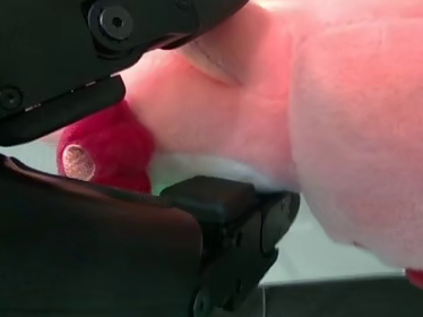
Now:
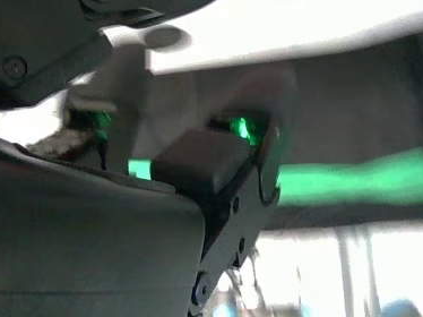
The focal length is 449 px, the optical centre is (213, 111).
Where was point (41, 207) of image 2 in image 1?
on the gripper
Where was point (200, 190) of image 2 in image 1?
on the gripper
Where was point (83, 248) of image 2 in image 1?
on the gripper
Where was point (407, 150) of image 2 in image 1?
out of view
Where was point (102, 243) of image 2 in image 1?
on the gripper
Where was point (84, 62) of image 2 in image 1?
on the gripper
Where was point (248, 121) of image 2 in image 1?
moved
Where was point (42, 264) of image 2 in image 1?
on the gripper
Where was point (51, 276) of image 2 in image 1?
on the gripper
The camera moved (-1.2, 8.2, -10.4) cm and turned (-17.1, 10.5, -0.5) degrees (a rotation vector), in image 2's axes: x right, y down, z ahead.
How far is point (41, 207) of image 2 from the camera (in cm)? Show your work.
Same point in image 1: it moves with the camera, so can't triangulate
Depth by eye: about 6.2 cm
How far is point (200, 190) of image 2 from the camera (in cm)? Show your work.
Same point in image 1: it moves with the camera, so can't triangulate
Depth by eye: about 11.2 cm
